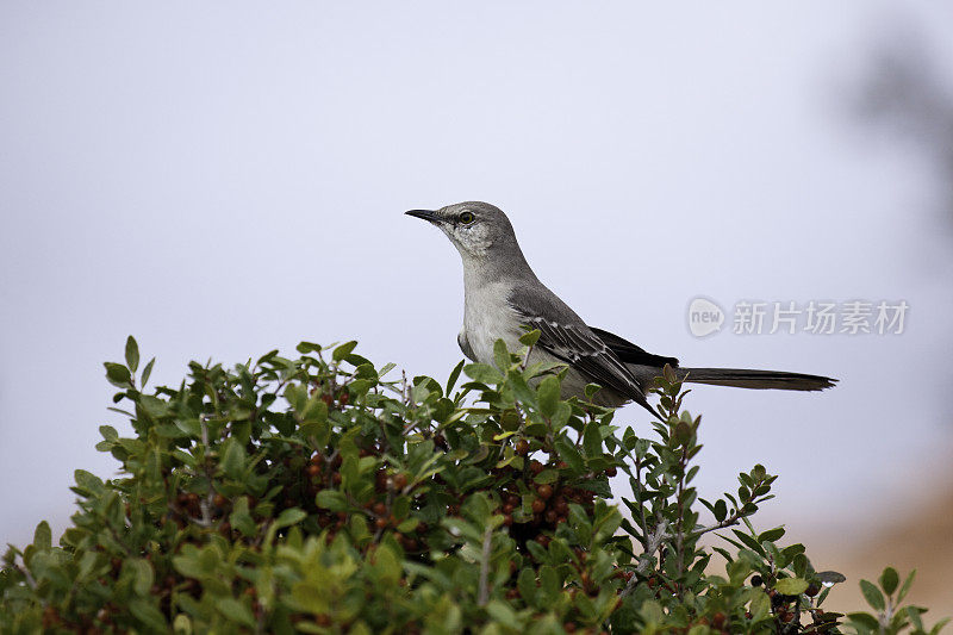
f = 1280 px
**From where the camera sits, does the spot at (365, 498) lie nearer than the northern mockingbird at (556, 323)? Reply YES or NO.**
YES

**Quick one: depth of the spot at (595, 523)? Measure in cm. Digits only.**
41.6

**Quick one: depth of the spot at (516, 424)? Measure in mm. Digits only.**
431

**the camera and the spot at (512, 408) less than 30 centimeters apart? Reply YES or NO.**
NO

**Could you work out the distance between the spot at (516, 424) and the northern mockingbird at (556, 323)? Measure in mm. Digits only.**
227

